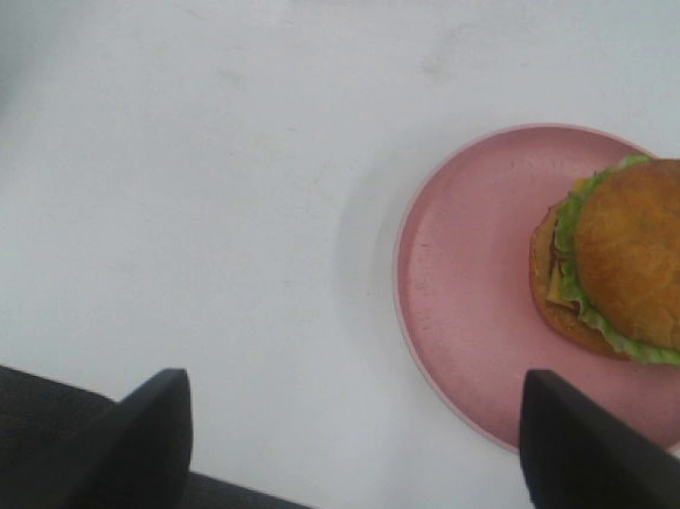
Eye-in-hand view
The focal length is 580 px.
Operator: Relative to my fingertips, how far to the side is the pink plate at <470, 293>?
[a] left by 7.2 cm
[b] right by 7.2 cm
Robot: [b] right by 7.2 cm
Operator: Robot, how far forward along the tool axis is the burger at <651, 263> from your fingertips?
[a] 5.6 cm
[b] 14.7 cm
[c] 3.5 cm
[d] 9.1 cm
Robot: [b] 14.7 cm
Operator: What distance separates the pink plate at <470, 293> from the camera?
[a] 19.2 cm
[b] 35.2 cm
[c] 64.5 cm
Robot: [b] 35.2 cm
Operator: side-to-side offset of the burger at <651, 263> from fingertips
[a] left by 13.7 cm
[b] right by 13.7 cm
Robot: [b] right by 13.7 cm
